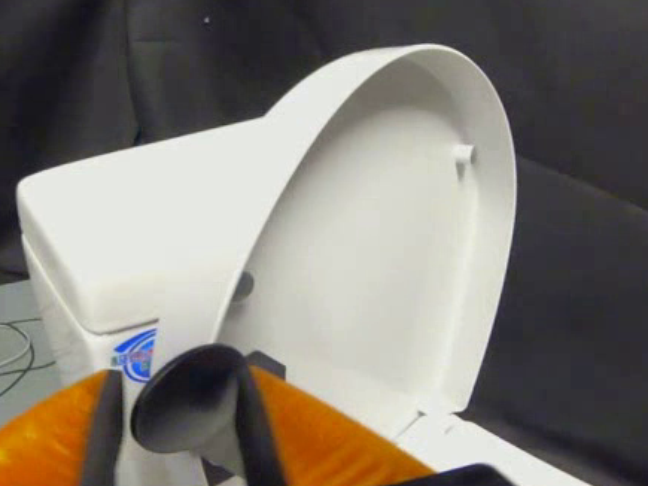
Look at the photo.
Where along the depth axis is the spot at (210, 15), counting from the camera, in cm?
Approx. 87.2 centimeters.
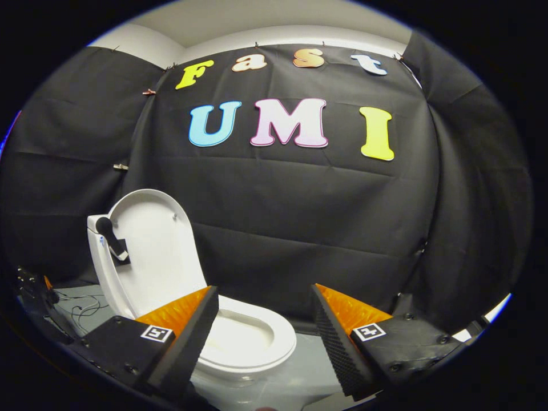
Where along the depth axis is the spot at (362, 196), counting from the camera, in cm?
Approx. 72.6 centimeters.
